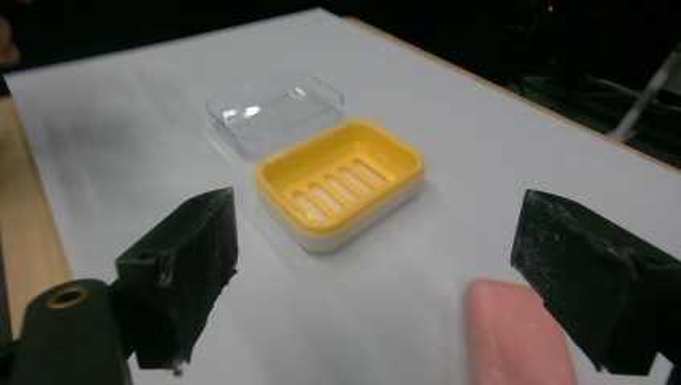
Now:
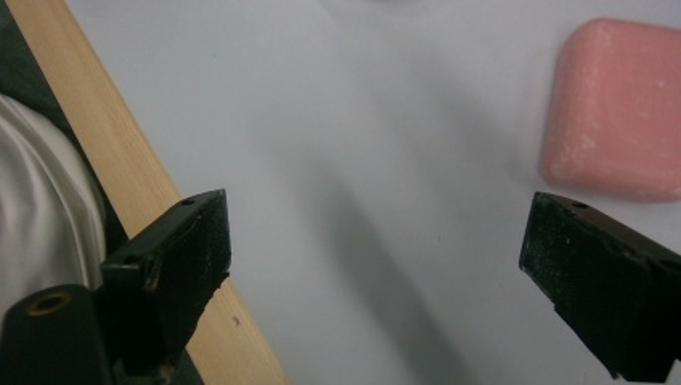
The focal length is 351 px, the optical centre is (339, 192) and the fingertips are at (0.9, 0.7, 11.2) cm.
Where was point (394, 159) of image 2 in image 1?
out of view
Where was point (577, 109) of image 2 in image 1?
[483, 348]
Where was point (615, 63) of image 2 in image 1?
[499, 311]
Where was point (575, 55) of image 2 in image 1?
[472, 304]
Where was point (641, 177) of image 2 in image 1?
out of view
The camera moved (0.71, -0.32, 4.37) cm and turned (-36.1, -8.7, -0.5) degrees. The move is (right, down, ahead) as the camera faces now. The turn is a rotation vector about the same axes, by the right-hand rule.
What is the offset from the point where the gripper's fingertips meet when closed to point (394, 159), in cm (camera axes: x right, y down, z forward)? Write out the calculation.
In image 1: out of view, so can't triangulate
Depth by eye ≈ 18.2 cm
Right of the camera = (x − centre x) × depth ÷ focal length = (394 − 339) × 18.2 ÷ 351 = 2.9 cm
Down from the camera = (y − centre y) × depth ÷ focal length = (159 − 192) × 18.2 ÷ 351 = -1.7 cm
Offset = (right, down, depth) − fingertips = (2.9, -1.7, 18.2) − (0.9, 0.7, 11.2) = (2.0, -2.4, 7.0) cm
Between the fingers? no
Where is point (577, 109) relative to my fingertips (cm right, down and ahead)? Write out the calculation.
In image 1: (483, 348)
Lens distortion: small
Without the rotation = (483, 348) rotated by (36.1, 8.7, 0.5) degrees = (538, 120)
Shift in x = 538 − 577 = -39 px
Pixels from centre = 538 − 339 = 199 px
Depth = (focal length × move right − pixels from centre × move ahead) ÷ shift = (351 × 0.71 − 199 × 4.37) ÷ (-39) = (249.21 − 869.63) ÷ (-39) = -620.42 ÷ (-39) = 15.9 cm
Right of the camera = (x − centre x) × depth ÷ focal length = (577 − 339) × 15.9 ÷ 351 = 10.8 cm
Down from the camera = (y − centre y) × depth ÷ focal length = (109 − 192) × 15.9 ÷ 351 = -3.8 cm
Offset = (right, down, depth) − fingertips = (10.8, -3.8, 15.9) − (0.9, 0.7, 11.2) = (9.9, -4.5, 4.7) cm
Between the fingers? no
